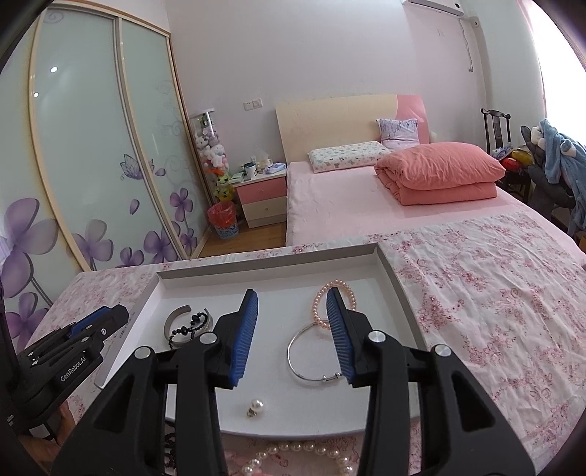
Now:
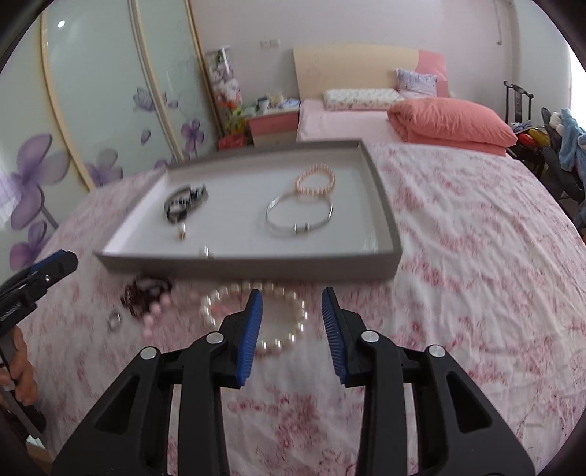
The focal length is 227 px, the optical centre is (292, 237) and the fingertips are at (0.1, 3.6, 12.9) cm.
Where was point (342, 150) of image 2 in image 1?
[356, 257]
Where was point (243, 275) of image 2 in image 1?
[278, 438]
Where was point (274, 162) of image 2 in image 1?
[283, 274]
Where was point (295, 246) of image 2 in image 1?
[327, 400]
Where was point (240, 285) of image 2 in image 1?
[277, 447]
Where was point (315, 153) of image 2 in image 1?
[327, 262]
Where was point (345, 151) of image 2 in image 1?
[360, 257]
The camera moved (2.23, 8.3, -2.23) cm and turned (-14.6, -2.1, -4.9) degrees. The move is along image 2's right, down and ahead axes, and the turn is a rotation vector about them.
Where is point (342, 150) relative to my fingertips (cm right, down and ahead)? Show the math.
Match in image 1: (356, 257)
Lens distortion: too large to triangulate
Estimated depth ≈ 29.1 cm
Right of the camera ≈ 6.8 cm
Down from the camera ≈ -12.0 cm
From the fingertips = (right, down, depth) - fingertips = (6.8, -12.0, 29.1) - (0.1, 3.6, 12.9) = (6.7, -15.6, 16.2) cm
Between the fingers? no
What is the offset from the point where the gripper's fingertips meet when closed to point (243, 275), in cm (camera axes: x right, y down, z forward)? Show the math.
Match in image 1: (278, 438)
Lens distortion: too large to triangulate
Estimated depth ≈ 17.0 cm
Right of the camera = (x - centre x) × depth / focal length = (243 - 292) × 17.0 / 227 = -3.7 cm
Down from the camera = (y - centre y) × depth / focal length = (275 - 237) × 17.0 / 227 = 2.8 cm
From the fingertips = (right, down, depth) - fingertips = (-3.7, 2.8, 17.0) - (0.1, 3.6, 12.9) = (-3.8, -0.8, 4.1) cm
Between the fingers? no
